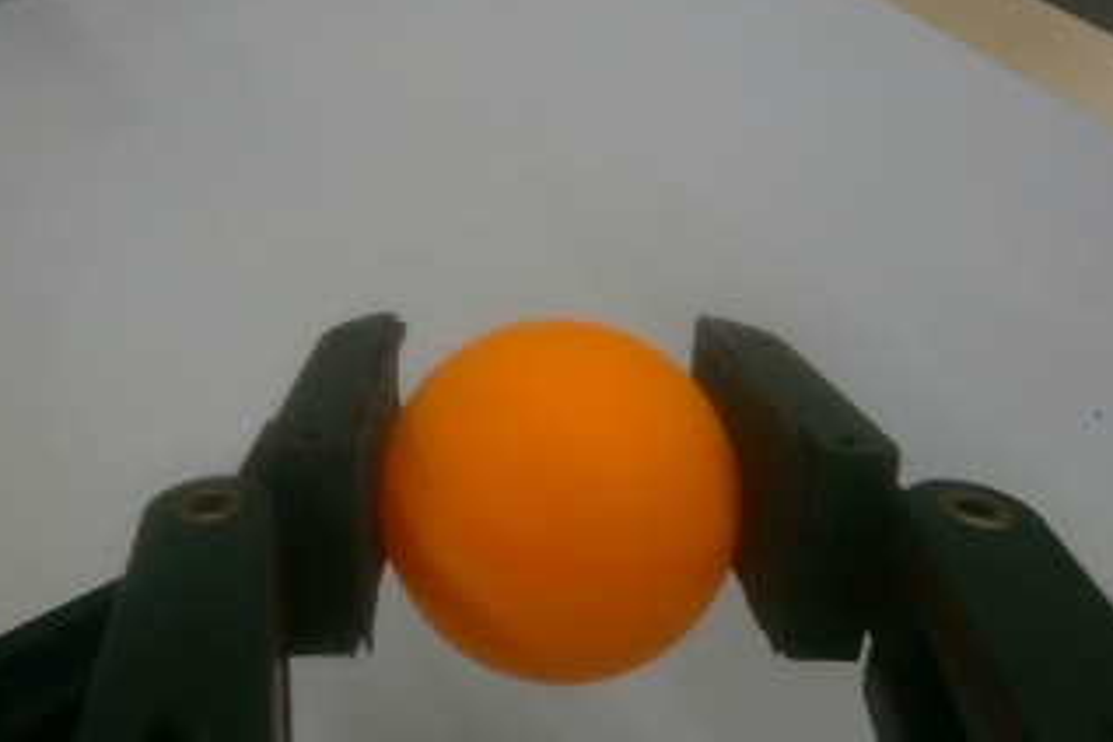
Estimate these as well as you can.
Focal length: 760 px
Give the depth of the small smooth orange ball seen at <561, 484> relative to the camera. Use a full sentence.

The small smooth orange ball seen at <561, 484> has a depth from the camera of 0.072 m.

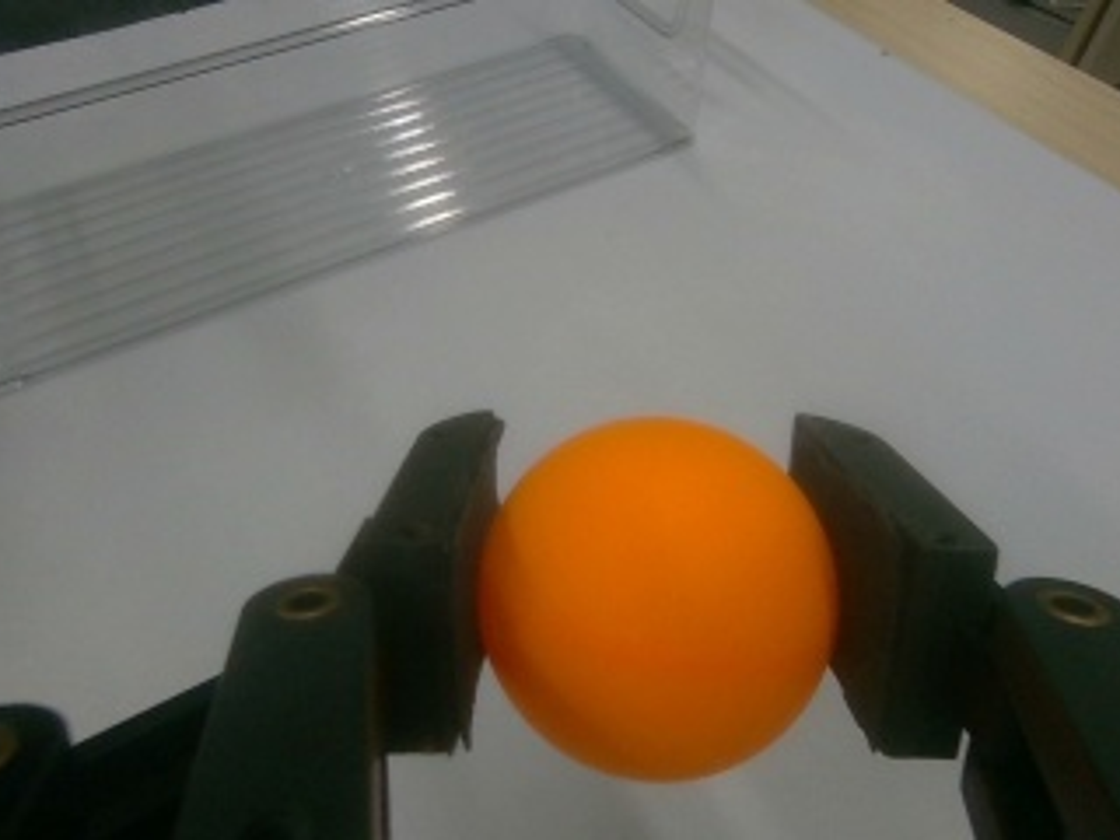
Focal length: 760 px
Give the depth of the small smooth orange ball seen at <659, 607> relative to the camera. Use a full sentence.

The small smooth orange ball seen at <659, 607> has a depth from the camera of 0.073 m.

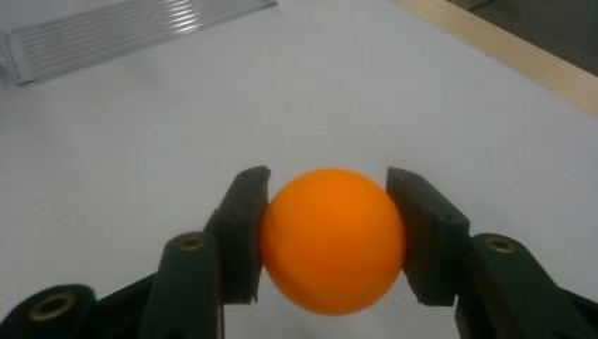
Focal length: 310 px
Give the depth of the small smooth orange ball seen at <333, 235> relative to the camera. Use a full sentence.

The small smooth orange ball seen at <333, 235> has a depth from the camera of 0.073 m.

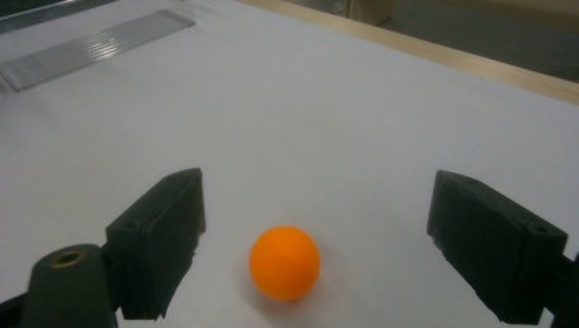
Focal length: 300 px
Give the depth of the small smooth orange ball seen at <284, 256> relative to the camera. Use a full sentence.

The small smooth orange ball seen at <284, 256> has a depth from the camera of 0.159 m.

